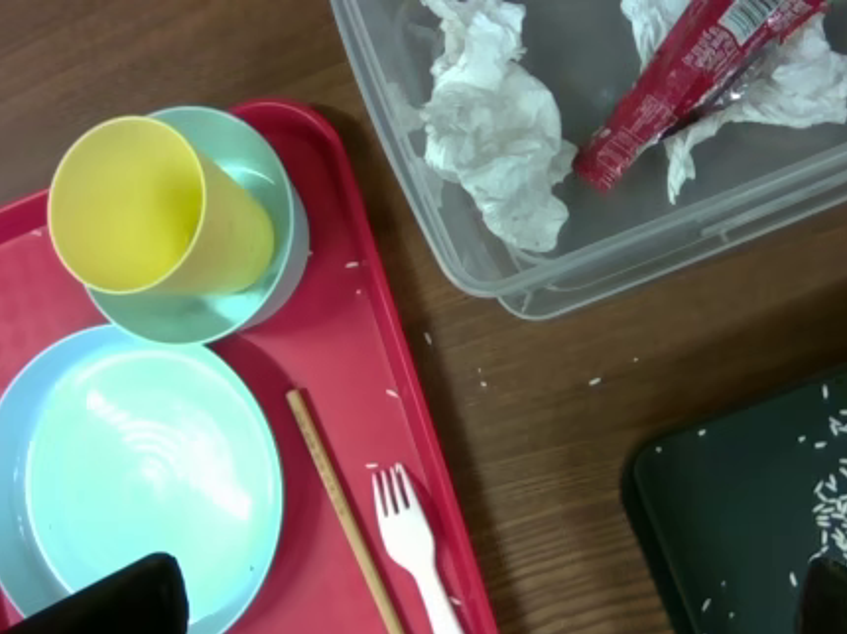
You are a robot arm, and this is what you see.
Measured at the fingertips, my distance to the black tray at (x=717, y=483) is 24.6 centimetres.
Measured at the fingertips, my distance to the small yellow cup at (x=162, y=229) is 28.8 centimetres.
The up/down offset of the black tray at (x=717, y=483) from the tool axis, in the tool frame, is 11.7 centimetres down.
